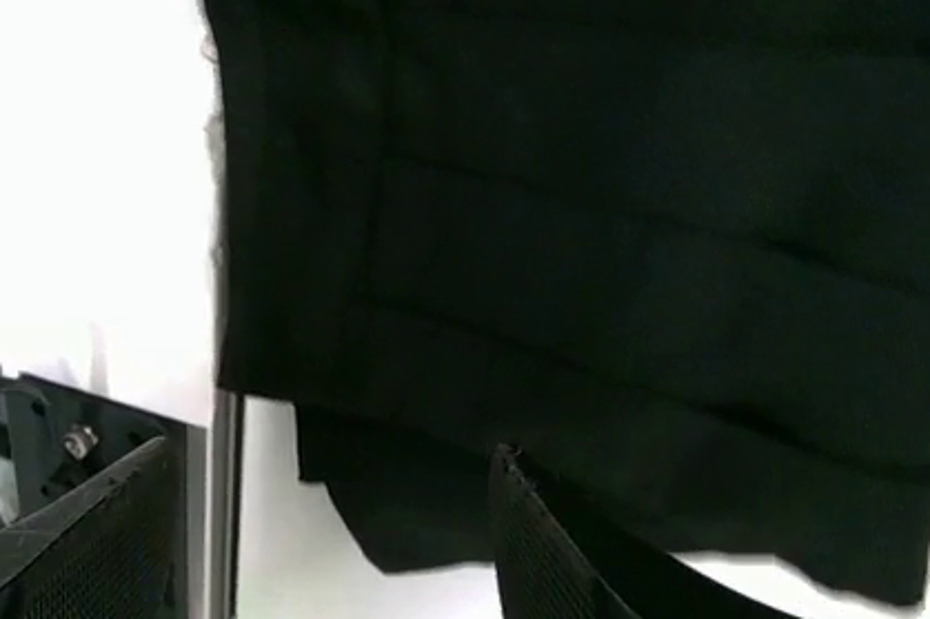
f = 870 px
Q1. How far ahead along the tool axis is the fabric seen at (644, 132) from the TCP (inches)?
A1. The axial distance from the jaws to the fabric seen at (644, 132) is 3.4 inches.

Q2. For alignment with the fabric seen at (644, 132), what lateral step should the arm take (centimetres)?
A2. Measured left/right from the fingertips, the fabric seen at (644, 132) sits 6.9 centimetres to the right.

